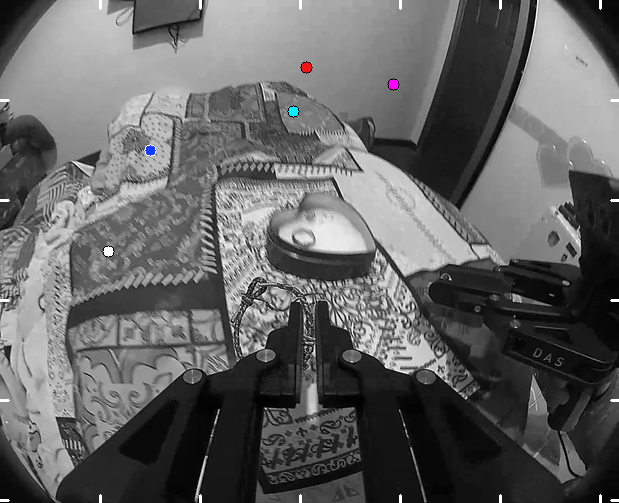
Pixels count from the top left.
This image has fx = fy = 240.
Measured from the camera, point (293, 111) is 68.7 centimetres away.
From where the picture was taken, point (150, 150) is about 45.5 centimetres away.
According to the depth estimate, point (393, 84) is 151.6 centimetres from the camera.
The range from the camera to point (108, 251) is 20.0 centimetres.
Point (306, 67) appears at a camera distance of 123.0 centimetres.
